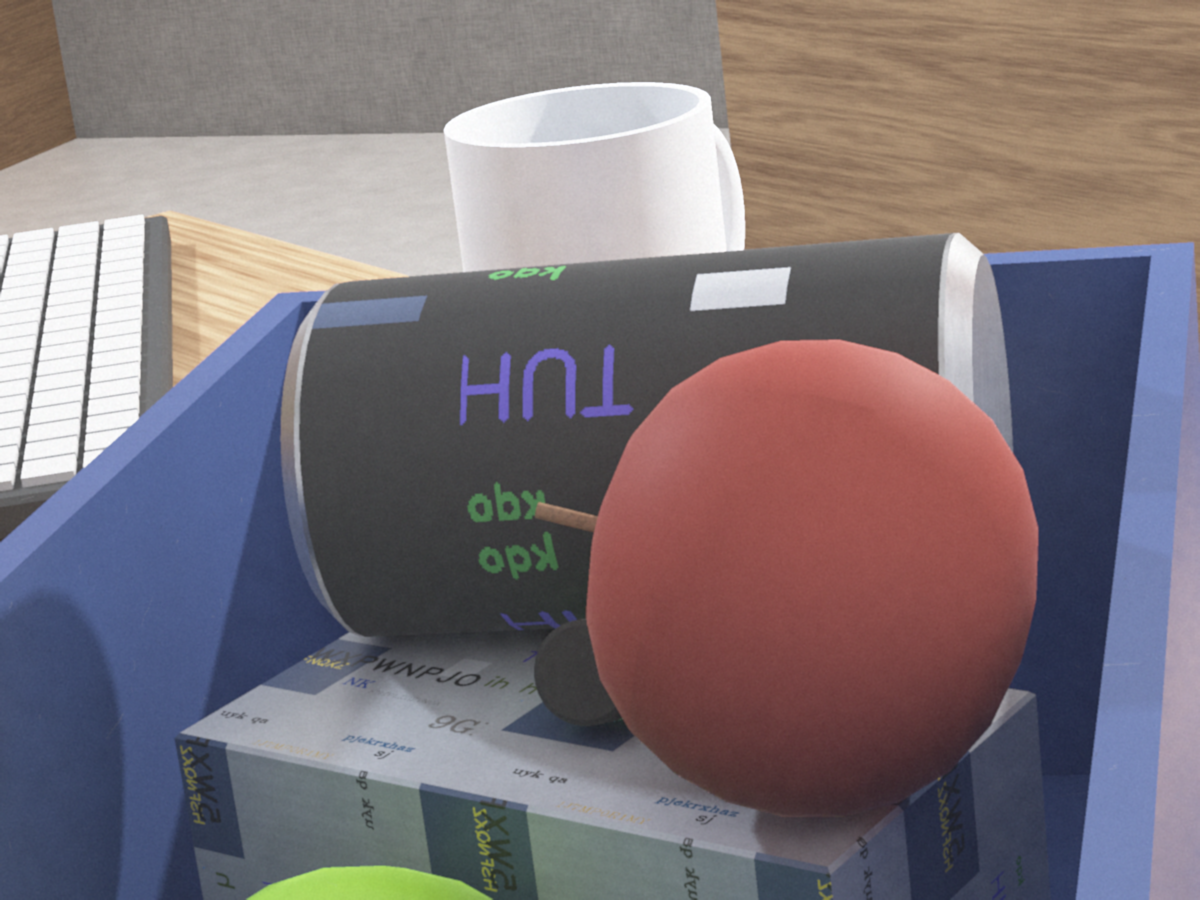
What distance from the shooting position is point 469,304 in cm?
49.3

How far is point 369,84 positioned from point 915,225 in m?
3.54

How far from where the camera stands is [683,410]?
413 millimetres

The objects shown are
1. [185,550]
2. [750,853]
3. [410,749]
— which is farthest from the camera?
[185,550]

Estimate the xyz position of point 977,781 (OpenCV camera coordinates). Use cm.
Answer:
(6.1, 5.4, 45.3)

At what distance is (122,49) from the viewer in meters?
5.01

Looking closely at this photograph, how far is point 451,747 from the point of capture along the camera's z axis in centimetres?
47.3

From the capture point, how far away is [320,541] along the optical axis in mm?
491

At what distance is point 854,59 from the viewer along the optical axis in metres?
1.35

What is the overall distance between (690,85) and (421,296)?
410.5cm

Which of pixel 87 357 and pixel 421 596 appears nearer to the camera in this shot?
pixel 421 596

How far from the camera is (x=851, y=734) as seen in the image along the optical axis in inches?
15.72

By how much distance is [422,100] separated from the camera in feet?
15.69

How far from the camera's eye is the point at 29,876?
473 mm

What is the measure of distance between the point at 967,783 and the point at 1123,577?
0.06 metres

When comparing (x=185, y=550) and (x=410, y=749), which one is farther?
(x=185, y=550)

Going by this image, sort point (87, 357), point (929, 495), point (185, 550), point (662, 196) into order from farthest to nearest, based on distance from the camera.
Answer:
1. point (87, 357)
2. point (662, 196)
3. point (185, 550)
4. point (929, 495)

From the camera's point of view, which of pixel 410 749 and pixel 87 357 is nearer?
pixel 410 749

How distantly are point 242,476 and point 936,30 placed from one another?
30.99 inches

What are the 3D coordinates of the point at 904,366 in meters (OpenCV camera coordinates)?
(0.045, -0.012, 0.418)

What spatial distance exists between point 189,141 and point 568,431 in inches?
180.52

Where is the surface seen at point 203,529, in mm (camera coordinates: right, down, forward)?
(-79, 16, 554)

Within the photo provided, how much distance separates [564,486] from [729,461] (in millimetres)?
80
